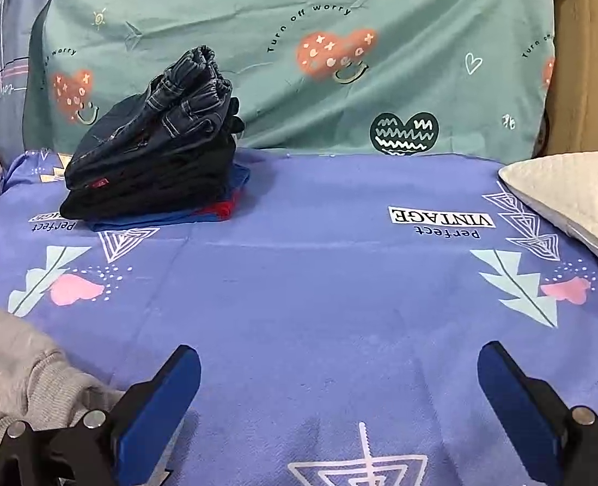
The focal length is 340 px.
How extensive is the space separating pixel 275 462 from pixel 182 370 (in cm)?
12.2

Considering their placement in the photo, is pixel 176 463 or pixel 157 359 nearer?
pixel 176 463

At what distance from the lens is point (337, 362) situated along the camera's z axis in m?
0.25

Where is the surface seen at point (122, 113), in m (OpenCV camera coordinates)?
(-0.273, -0.195, 0.433)

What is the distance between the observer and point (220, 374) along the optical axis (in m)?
0.24

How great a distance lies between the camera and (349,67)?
591mm

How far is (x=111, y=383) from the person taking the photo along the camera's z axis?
224 millimetres

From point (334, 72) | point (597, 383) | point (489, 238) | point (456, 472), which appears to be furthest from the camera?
point (334, 72)

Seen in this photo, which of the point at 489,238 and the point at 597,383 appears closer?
the point at 597,383

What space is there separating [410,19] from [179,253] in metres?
0.60

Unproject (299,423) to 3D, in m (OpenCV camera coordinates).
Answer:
(-0.002, 0.120, 0.202)

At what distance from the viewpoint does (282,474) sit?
0.17 metres

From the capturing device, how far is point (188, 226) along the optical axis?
44.8 centimetres

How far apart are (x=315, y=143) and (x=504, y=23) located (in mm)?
520

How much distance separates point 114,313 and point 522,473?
37.9 cm

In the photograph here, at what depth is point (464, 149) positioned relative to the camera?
0.66 metres

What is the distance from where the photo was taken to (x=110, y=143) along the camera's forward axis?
14.89 inches

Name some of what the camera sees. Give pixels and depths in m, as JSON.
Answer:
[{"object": "teal cloth", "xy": [346, 5], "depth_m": 0.534}]
